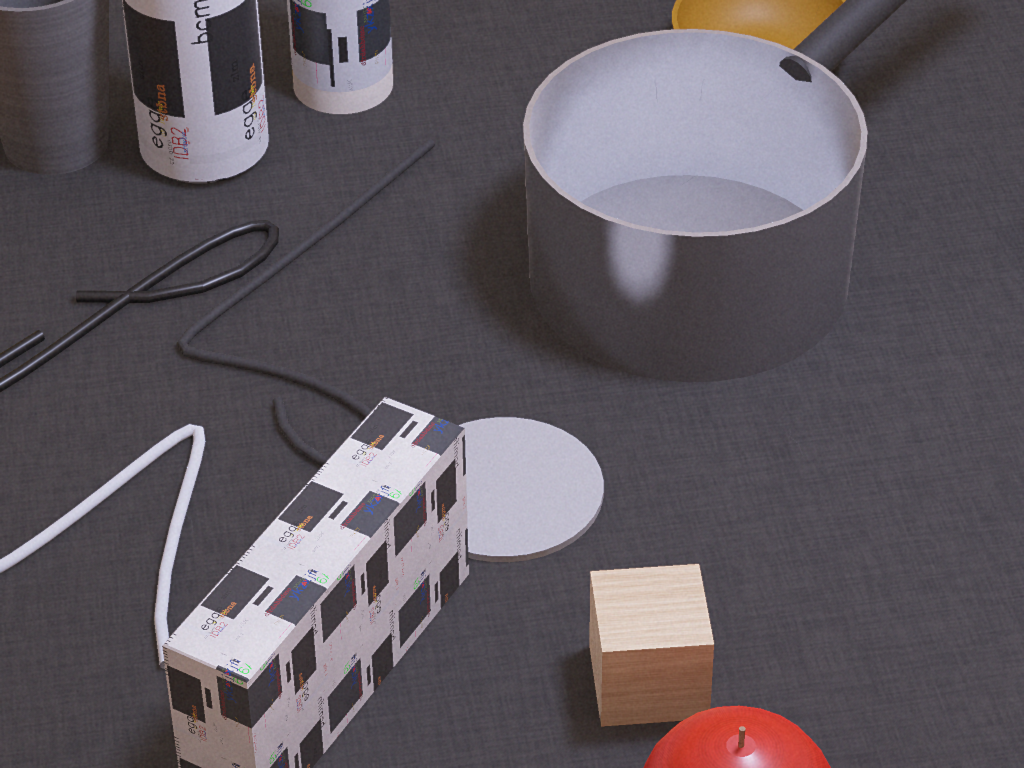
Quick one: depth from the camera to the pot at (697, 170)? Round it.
152 centimetres
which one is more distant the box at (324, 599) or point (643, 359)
point (643, 359)
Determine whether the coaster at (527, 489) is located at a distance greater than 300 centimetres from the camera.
no
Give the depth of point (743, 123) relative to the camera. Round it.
149 centimetres
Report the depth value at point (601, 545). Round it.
132 centimetres
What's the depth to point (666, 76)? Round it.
148 centimetres
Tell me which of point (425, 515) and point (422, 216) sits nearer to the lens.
point (425, 515)
